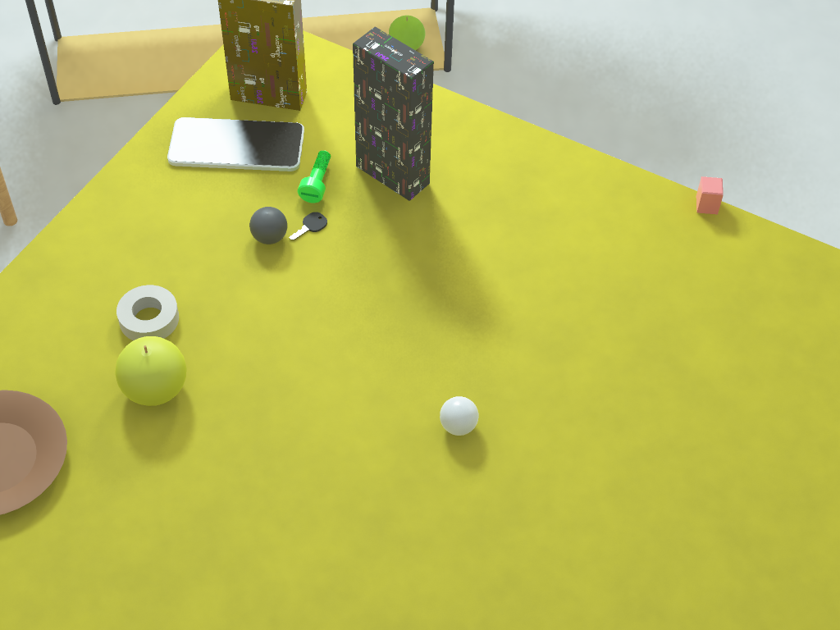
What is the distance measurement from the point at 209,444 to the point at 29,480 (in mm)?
181

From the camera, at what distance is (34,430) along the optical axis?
1404 mm

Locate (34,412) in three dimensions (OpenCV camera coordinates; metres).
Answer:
(-0.395, 0.100, 1.411)

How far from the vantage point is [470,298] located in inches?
60.08

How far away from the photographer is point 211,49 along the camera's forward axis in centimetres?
308.5

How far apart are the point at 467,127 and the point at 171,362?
1.666 ft

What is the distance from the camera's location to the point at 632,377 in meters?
1.465

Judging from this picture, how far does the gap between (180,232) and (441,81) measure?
61.49 inches

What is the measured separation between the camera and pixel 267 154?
164.1cm

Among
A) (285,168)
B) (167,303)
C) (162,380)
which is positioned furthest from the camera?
(285,168)

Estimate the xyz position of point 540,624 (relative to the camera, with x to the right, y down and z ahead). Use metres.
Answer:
(0.114, 0.291, 1.293)

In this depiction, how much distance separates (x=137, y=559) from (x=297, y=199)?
483mm

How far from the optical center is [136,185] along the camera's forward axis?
1.618 meters

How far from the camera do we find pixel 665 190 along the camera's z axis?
1.628 metres

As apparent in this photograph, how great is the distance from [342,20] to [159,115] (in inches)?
60.23

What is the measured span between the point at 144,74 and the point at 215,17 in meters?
0.240

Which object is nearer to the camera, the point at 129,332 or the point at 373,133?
the point at 129,332

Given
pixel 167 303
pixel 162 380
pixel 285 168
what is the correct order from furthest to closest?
pixel 285 168 > pixel 167 303 > pixel 162 380

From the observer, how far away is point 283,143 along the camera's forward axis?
1.652 metres

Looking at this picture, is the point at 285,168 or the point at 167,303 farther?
the point at 285,168

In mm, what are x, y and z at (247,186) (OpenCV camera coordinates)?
(-204, -151, 1621)

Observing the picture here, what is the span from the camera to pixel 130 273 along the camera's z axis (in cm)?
153.9

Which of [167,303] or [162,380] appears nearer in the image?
[162,380]
